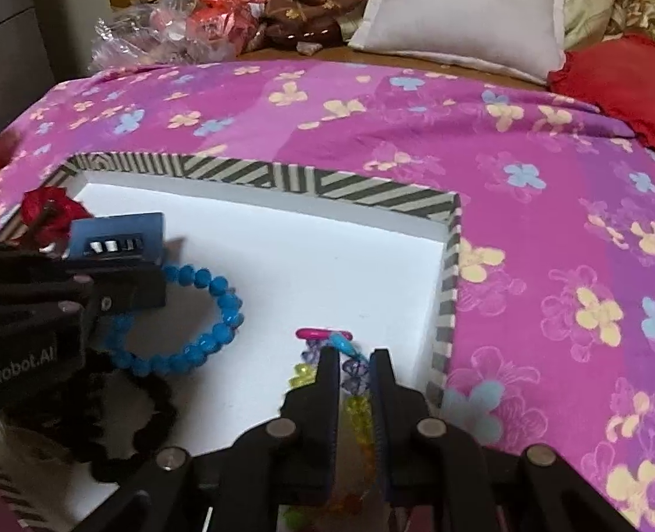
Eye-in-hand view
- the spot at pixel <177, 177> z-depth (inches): 9.2
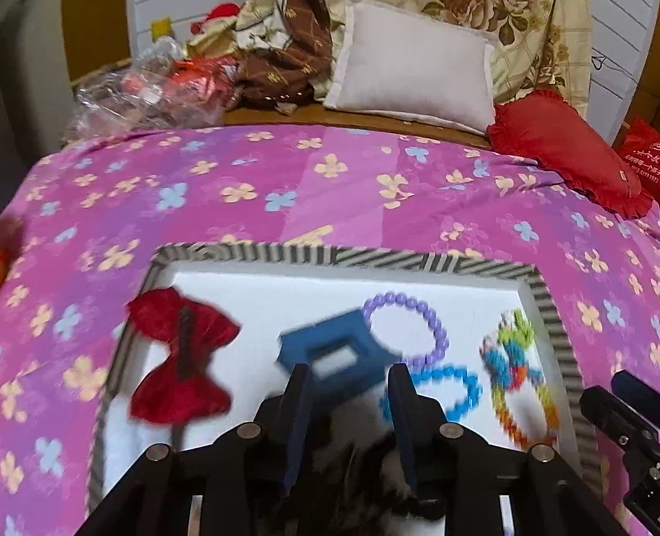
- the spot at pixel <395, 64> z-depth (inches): 22.9
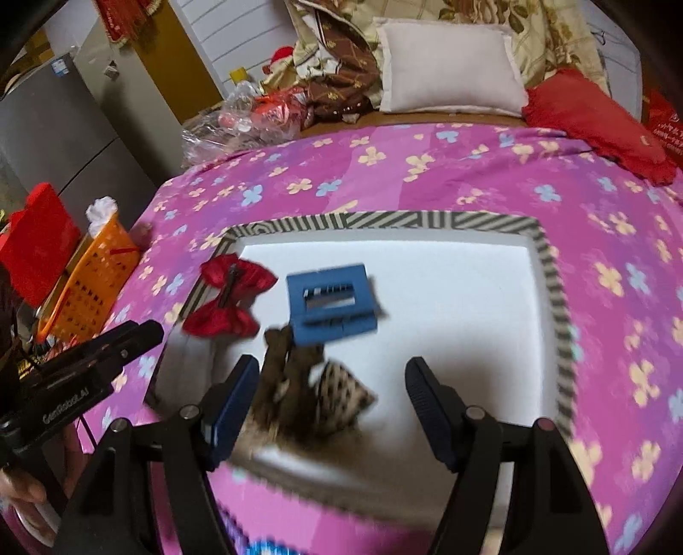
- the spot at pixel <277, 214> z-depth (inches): 13.7
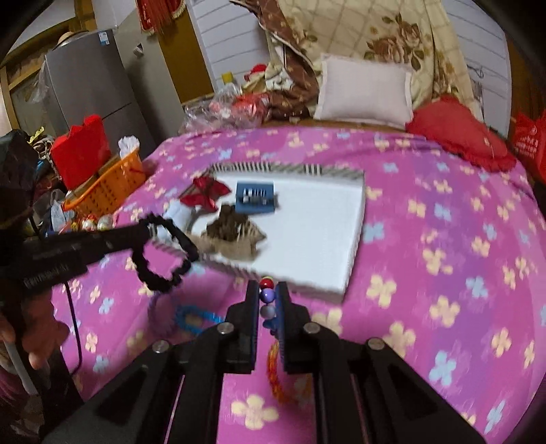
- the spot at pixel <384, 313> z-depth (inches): 7.4
